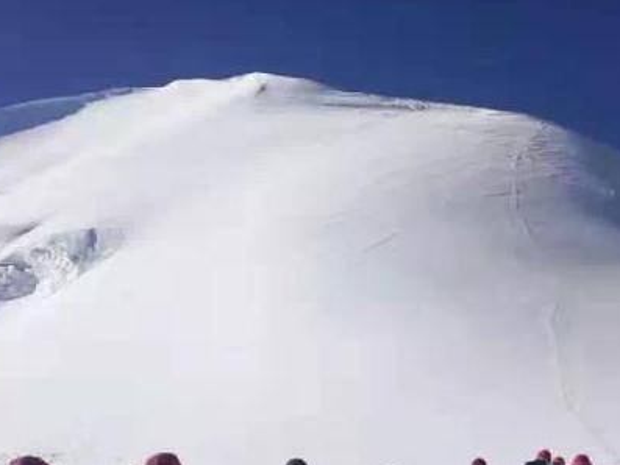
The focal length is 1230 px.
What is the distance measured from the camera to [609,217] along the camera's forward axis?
7116cm

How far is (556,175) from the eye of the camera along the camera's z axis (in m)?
76.7

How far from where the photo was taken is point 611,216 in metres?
71.6

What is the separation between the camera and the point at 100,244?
7269 cm

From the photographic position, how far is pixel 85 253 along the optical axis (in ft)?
236

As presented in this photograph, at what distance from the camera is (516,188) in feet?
237

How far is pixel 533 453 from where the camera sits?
3756cm

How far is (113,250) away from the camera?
71460 mm

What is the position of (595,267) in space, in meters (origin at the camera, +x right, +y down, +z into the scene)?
(14.08, 1.73, 60.13)

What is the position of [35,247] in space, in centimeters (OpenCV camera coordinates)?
(-1635, 88, 7434)

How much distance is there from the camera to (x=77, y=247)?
72699 mm
